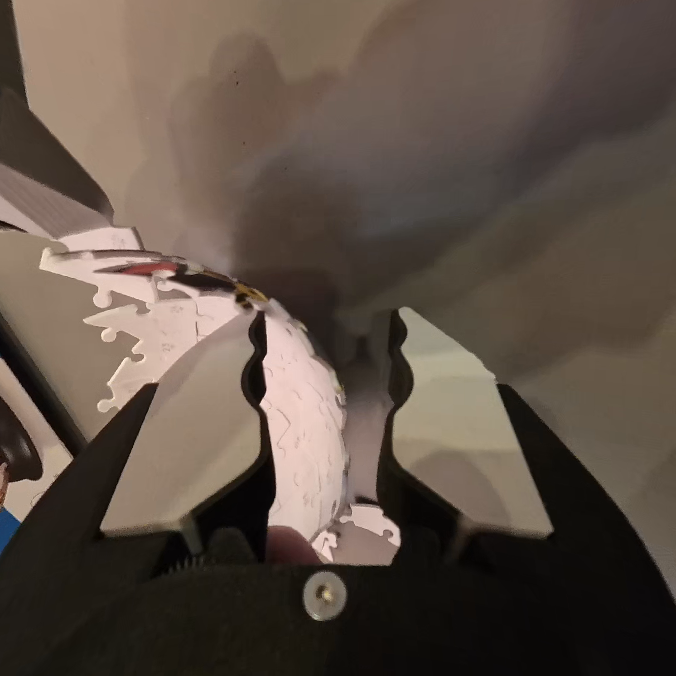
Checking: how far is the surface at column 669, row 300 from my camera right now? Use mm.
Measured from the camera, the surface at column 669, row 300 is 120mm away.
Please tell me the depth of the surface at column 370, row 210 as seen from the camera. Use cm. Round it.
The surface at column 370, row 210 lies at roughly 13cm from the camera.
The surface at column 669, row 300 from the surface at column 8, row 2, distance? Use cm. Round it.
A string stretched from the surface at column 669, row 300 to the surface at column 8, row 2 would measure 18cm.
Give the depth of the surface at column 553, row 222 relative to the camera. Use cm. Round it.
Measured from the camera, the surface at column 553, row 222 is 12cm away.
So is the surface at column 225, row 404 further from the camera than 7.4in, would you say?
No.
